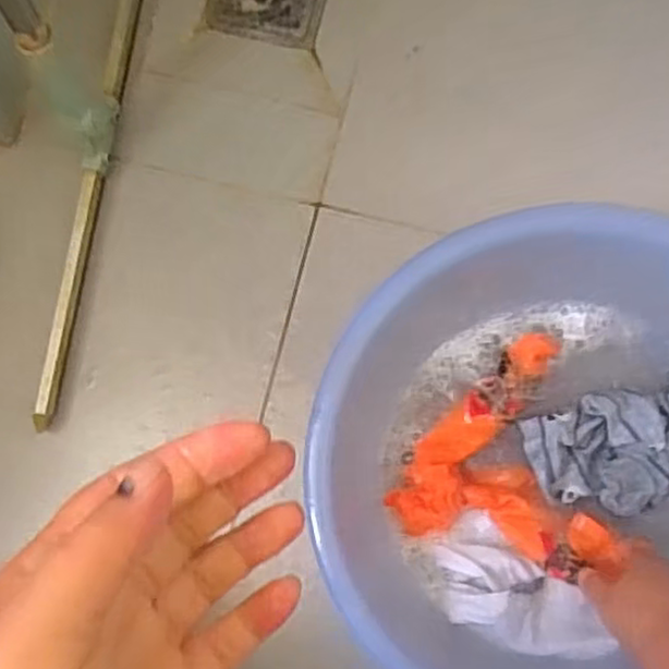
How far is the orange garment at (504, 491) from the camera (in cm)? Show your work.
Opposite edges: (541, 330), (542, 571)
Actual span ≈ 18.7 cm
Apparent span = √((542 − 541)² + (571 − 330)²) = 241 px
Focal length ≈ 780 px
Distance = focal length × actual span / apparent span = 780 × 18.7 / 241 = 60.5 cm
